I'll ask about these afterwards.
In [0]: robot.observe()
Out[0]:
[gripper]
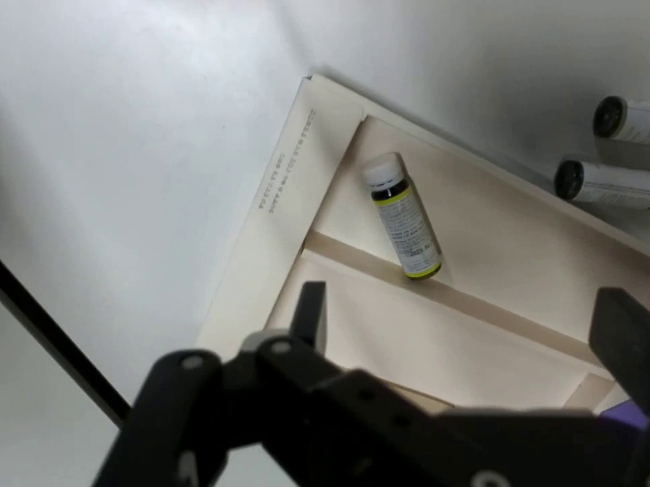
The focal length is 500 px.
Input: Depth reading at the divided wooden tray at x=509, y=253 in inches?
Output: 12.6
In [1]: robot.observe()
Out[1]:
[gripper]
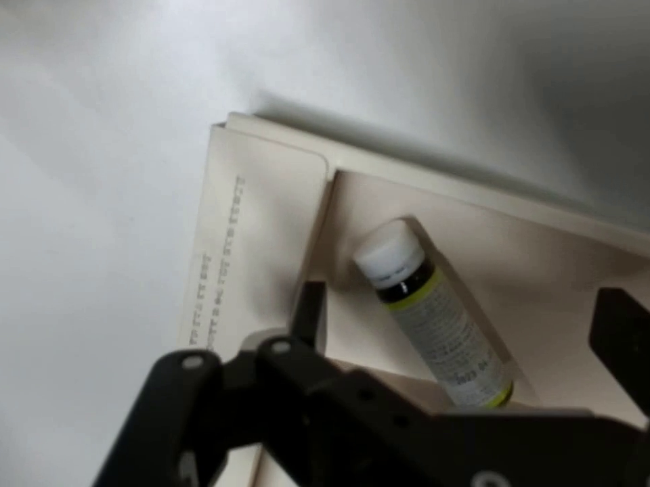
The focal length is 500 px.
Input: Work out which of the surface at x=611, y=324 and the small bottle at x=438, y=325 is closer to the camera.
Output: surface at x=611, y=324
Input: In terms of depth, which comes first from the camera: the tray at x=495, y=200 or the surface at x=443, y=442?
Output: surface at x=443, y=442
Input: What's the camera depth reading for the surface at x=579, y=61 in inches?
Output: 6.1
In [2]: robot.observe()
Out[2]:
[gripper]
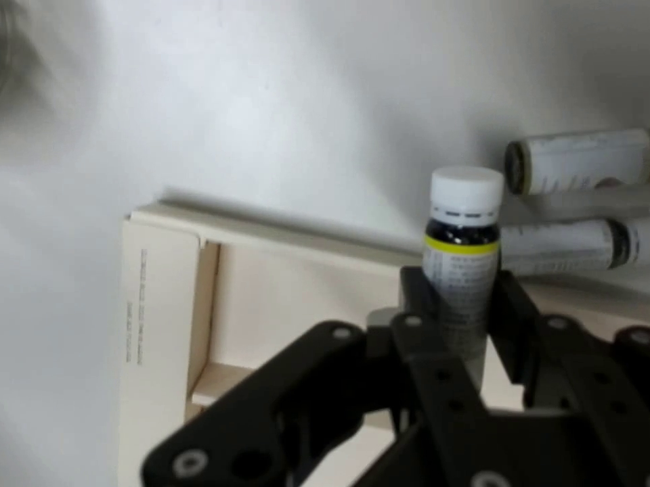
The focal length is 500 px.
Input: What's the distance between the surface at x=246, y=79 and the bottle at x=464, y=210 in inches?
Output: 5.1
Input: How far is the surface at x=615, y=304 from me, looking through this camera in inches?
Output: 9.6
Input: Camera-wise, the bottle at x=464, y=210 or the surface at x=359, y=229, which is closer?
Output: bottle at x=464, y=210
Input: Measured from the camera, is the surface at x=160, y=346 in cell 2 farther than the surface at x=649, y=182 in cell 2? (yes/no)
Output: Yes.
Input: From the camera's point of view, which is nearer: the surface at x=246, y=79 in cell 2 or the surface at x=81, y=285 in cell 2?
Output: surface at x=246, y=79 in cell 2
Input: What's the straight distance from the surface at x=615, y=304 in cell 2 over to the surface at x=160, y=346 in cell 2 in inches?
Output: 9.0
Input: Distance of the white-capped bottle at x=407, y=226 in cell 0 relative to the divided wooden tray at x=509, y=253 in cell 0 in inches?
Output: 3.2
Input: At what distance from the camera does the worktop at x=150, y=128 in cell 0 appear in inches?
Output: 11.6
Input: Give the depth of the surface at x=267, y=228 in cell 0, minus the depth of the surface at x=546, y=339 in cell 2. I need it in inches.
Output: 6.7
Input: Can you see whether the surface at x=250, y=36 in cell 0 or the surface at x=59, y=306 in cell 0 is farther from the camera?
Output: surface at x=59, y=306 in cell 0
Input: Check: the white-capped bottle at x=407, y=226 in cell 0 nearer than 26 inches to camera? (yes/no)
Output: Yes.
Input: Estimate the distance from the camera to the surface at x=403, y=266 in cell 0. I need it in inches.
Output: 12.0
